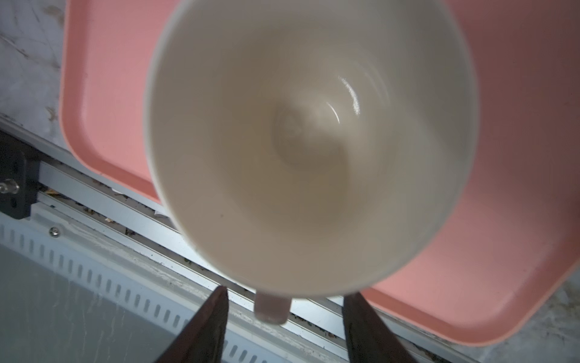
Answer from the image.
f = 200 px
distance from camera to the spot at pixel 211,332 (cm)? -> 7.5cm
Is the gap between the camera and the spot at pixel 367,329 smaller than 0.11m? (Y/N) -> Y
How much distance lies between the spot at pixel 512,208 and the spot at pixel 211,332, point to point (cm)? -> 20.0cm
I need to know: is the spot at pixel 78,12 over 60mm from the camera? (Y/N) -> Y
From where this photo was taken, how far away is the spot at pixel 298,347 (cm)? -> 19.7cm
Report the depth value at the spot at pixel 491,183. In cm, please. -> 14.0cm
